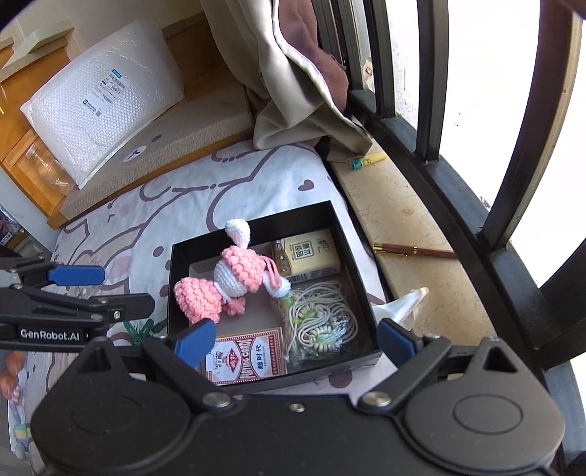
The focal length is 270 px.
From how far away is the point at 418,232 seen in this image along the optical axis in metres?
0.389

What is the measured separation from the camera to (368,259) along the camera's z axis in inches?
14.67

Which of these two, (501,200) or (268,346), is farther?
(268,346)

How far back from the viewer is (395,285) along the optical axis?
35.6 centimetres

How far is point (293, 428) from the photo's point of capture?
0.047 m

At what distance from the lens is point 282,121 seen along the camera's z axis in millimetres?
450

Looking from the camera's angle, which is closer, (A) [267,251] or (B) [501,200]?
(B) [501,200]

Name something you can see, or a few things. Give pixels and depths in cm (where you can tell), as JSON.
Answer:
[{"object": "green clip", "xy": [143, 332]}, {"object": "yellow packet", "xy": [308, 256], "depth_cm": 31.2}, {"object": "brown pen", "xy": [414, 251], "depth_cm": 36.8}, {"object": "red card pack", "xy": [245, 355], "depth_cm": 26.6}, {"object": "yellow marker", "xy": [368, 160], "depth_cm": 48.3}, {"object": "black box", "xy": [256, 228], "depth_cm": 31.4}]

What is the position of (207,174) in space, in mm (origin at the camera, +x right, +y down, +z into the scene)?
(-177, -155, 492)

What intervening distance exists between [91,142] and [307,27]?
1.869 ft

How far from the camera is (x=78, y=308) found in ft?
0.366

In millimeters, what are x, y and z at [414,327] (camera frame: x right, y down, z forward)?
(148, 95, 318)

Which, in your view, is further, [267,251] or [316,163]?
[316,163]

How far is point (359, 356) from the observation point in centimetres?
20.6

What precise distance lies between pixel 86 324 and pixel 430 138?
0.366 meters

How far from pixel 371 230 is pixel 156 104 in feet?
2.133

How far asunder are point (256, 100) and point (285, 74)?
0.206 meters

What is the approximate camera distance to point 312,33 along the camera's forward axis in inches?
14.35
